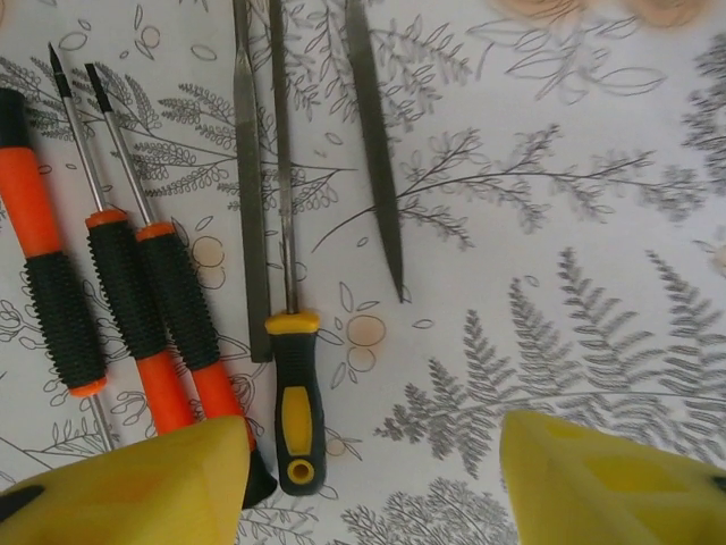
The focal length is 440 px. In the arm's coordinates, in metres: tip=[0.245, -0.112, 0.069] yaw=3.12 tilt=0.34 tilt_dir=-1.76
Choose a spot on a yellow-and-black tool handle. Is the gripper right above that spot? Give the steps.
Yellow-and-black tool handle: pixel (293, 332)
Going straight down, the gripper lands at: (364, 355)
Gap right in the image ≈ -0.022 m
Gap up in the image ≈ 0.012 m
Image right, in the arm's axes = (cos(yaw), sin(yaw)) = (cos(3.12), sin(3.12)) = (-1.000, 0.022)
Image up, in the arm's axes = (-sin(yaw), cos(yaw)) = (-0.022, -1.000)
Move = gap right × image right + gap up × image up = -0.022 × (-1.000, 0.022) + 0.012 × (-0.022, -1.000) = (0.022, -0.012) m
New position = tip + move = (0.245, -0.112) + (0.022, -0.012) = (0.267, -0.124) m
Length of the move = √(0.022² + (-0.012)²) = 0.025 m
Lined up (within 0.02 m)? 0.025 ≥ 0.02, so no
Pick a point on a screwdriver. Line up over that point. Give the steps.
Screwdriver: pixel (57, 294)
Going straight down, the gripper lands at: (364, 355)
Gap right in the image ≈ -0.094 m
Gap up in the image ≈ 0.025 m
Image right, in the arm's axes = (cos(yaw), sin(yaw)) = (cos(3.12), sin(3.12)) = (-1.000, 0.022)
Image up, in the arm's axes = (-sin(yaw), cos(yaw)) = (-0.022, -1.000)
Move = gap right × image right + gap up × image up = -0.094 × (-1.000, 0.022) + 0.025 × (-0.022, -1.000) = (0.093, -0.027) m
New position = tip + move = (0.245, -0.112) + (0.093, -0.027) = (0.338, -0.139) m
Length of the move = √(0.093² + (-0.027)²) = 0.097 m
Already lined up (within 0.02 m)? 0.097 ≥ 0.02, so no
